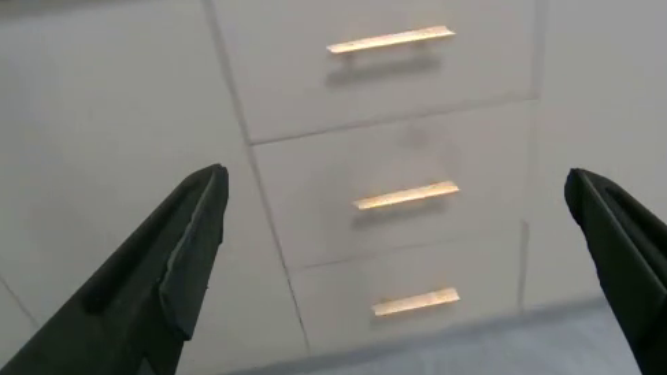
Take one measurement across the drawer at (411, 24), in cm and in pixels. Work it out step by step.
Actual size ≈ 41.2 cm
Edges: (228, 56), (534, 3)
Apparent size = √((534 - 228)² + (56 - 3)²) = 311 px
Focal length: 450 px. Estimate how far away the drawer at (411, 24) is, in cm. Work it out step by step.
Distance = focal length × actual size / apparent size = 450 × 41.2 / 311 = 59.6 cm
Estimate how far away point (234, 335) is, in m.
0.84
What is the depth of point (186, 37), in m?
0.55
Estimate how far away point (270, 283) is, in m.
0.78
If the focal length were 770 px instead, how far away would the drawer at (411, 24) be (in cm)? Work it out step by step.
Distance = focal length × actual size / apparent size = 770 × 41.2 / 311 = 102.0 cm
